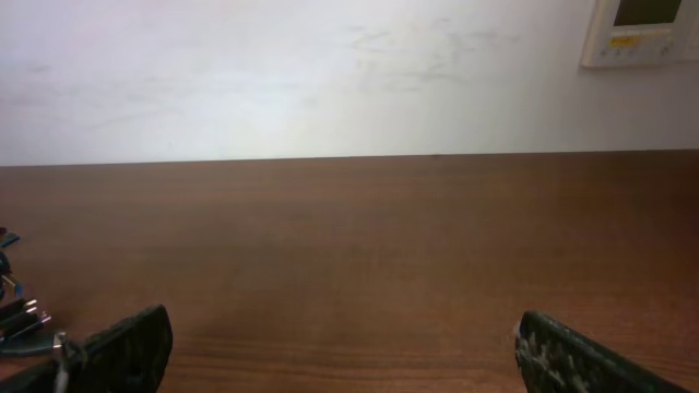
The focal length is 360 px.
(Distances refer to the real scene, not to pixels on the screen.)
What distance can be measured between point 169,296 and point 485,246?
33.4 centimetres

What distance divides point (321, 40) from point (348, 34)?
0.043 m

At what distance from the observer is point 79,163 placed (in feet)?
2.169

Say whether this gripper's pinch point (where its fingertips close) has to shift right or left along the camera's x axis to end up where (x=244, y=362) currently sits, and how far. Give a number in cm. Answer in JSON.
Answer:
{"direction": "left", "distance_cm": 8.1}

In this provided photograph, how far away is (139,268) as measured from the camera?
38.8 cm

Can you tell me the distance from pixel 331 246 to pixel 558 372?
33.5 cm

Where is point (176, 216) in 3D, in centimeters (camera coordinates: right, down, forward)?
(-23.0, 2.8, 47.9)

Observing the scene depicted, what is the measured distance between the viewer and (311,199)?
0.503 m

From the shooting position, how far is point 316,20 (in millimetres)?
525

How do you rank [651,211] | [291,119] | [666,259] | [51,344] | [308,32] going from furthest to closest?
[291,119]
[308,32]
[651,211]
[666,259]
[51,344]

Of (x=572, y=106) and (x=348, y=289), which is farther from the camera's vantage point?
(x=572, y=106)

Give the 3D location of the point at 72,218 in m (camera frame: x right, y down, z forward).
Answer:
(-0.380, 0.032, 0.487)

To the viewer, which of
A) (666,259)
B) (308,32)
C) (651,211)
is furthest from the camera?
(308,32)

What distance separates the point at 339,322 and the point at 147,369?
241 mm

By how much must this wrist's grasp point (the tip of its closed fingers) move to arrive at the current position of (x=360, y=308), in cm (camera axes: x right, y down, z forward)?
(1.3, 6.8, 22.9)

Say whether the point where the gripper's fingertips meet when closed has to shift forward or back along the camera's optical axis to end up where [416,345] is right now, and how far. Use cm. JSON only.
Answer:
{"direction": "forward", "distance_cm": 19.1}

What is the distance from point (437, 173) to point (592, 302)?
287 millimetres

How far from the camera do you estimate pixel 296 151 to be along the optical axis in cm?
62.8

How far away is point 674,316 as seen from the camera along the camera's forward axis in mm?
299

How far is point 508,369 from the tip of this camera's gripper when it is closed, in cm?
23.0

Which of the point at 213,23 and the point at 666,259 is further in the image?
the point at 213,23

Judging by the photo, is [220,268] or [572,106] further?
[572,106]

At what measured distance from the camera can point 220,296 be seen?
1.131 feet

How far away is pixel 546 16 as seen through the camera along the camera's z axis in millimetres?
507

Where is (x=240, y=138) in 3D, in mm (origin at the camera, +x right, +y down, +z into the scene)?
(-185, -102, 621)

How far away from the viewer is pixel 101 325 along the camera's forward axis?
0.319m

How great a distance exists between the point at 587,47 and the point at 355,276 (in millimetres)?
487
